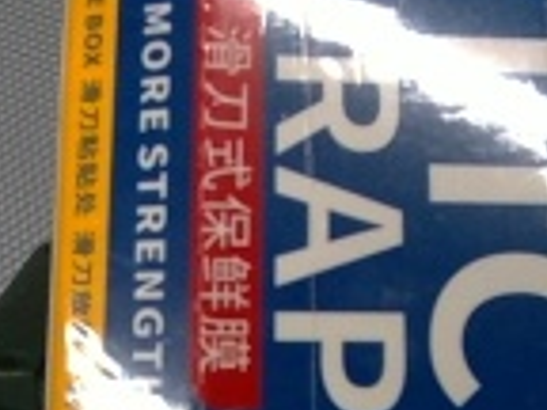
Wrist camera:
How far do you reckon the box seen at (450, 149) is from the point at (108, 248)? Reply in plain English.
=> A straight line from the box seen at (450, 149) to the point at (108, 248) would be 32 mm long.
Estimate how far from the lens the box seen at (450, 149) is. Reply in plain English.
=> Along the camera's viewing axis, the box seen at (450, 149) is 72 mm out.
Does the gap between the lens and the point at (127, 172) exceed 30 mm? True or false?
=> True.
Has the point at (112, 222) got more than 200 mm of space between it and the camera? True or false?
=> False.
